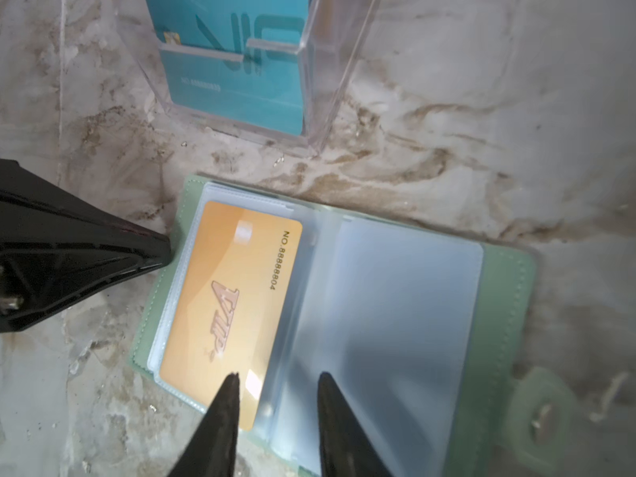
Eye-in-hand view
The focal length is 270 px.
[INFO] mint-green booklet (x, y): (502,330)
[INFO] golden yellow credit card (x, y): (229,297)
